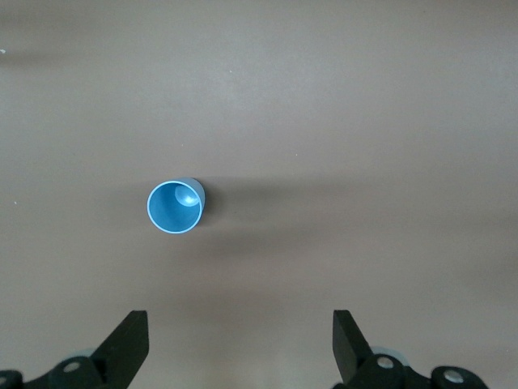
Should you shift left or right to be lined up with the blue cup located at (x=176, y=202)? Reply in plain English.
The side of the gripper that the blue cup located at (x=176, y=202) is on is the left.
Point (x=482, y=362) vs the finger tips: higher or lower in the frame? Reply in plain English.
In the frame, point (x=482, y=362) appears lower than the finger tips.
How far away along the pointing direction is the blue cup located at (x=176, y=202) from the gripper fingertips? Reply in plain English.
For the fingertips to be even with the blue cup located at (x=176, y=202), the arm must advance 15.0 inches.
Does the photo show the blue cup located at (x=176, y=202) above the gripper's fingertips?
Yes.
